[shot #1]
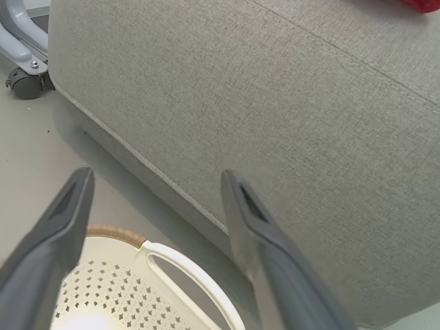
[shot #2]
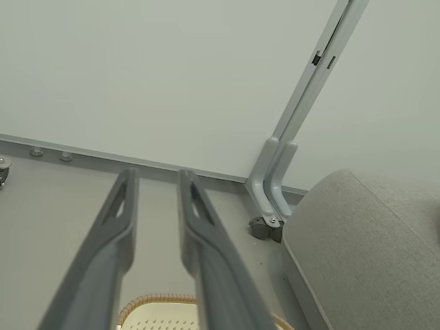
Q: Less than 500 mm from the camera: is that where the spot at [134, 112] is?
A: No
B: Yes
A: A
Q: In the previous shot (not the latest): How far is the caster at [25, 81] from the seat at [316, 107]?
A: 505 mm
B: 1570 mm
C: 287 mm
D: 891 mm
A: A
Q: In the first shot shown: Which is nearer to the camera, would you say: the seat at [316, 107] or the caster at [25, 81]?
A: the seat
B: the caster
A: A
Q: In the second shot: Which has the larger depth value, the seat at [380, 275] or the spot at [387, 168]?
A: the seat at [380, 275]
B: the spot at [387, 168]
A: B
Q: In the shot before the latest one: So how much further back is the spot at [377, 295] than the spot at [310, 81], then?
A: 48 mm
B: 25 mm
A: A
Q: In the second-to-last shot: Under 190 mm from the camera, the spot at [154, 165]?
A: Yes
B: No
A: B
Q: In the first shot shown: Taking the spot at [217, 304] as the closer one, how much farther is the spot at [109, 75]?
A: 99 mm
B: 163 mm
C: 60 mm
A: A
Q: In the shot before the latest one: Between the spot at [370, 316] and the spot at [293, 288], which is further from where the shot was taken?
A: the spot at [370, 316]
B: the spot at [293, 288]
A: A
